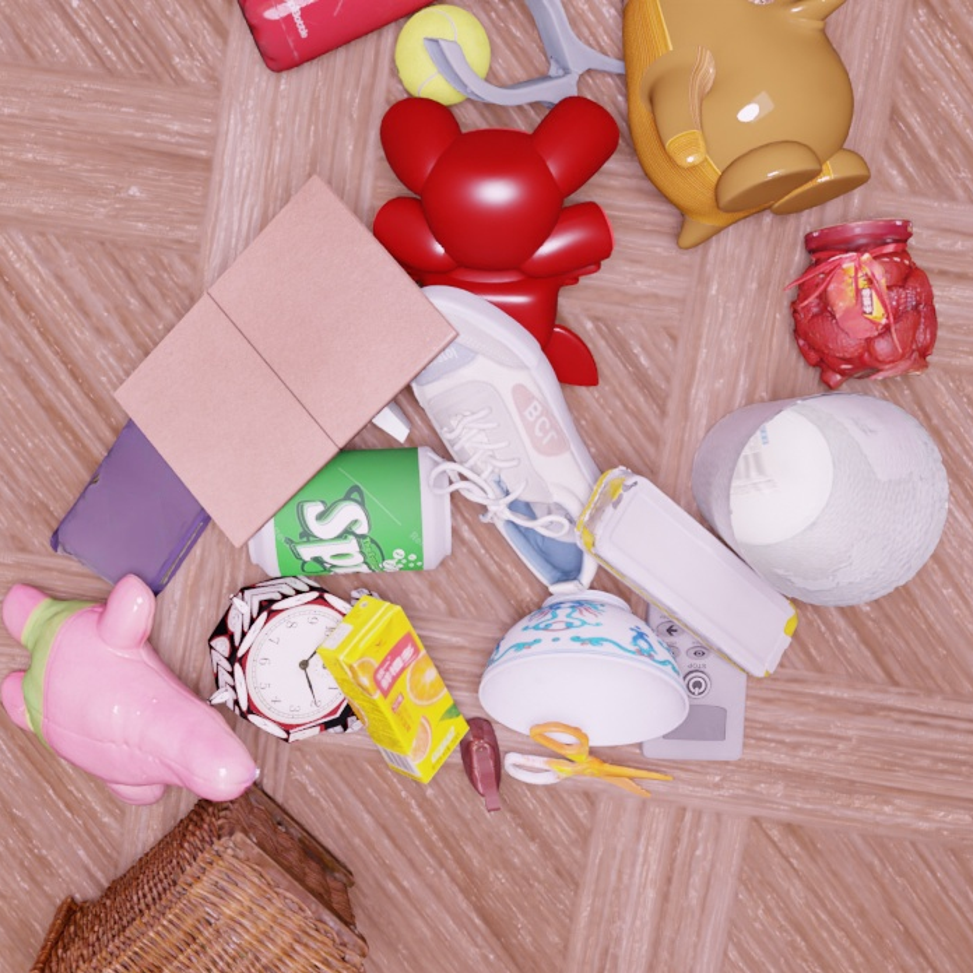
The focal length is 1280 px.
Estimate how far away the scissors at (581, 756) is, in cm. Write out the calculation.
Opposite edges: (504, 757), (672, 776)
Real size across the view ≈ 12.6 cm
Size in the image = sqrt((672 - 504)^2 + (776 - 757)^2) = 169 px
Depth = focal length * real size / size in the image = 1280 * 12.6 / 169 = 95.4 cm
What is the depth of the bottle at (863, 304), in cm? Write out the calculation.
Opposite edges: (863, 220), (863, 377)
Real size across the view ≈ 10.8 cm
Size in the image = 377 - 220 = 157 px
Depth = focal length * real size / size in the image = 1280 * 10.8 / 157 = 88.1 cm
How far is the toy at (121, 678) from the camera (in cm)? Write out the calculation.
Opposite edges: (19, 584), (152, 803)
Real size across the view ≈ 18.1 cm
Size in the image = sqrt((152 - 19)^2 + (803 - 584)^2) = 256 px
Depth = focal length * real size / size in the image = 1280 * 18.1 / 256 = 90.5 cm
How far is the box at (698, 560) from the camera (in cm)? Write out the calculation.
Opposite edges: (589, 496), (781, 659)
Real size across the view ≈ 17.3 cm
Size in the image = sqrt((781 - 589)^2 + (659 - 496)^2) = 252 px
Depth = focal length * real size / size in the image = 1280 * 17.3 / 252 = 87.9 cm
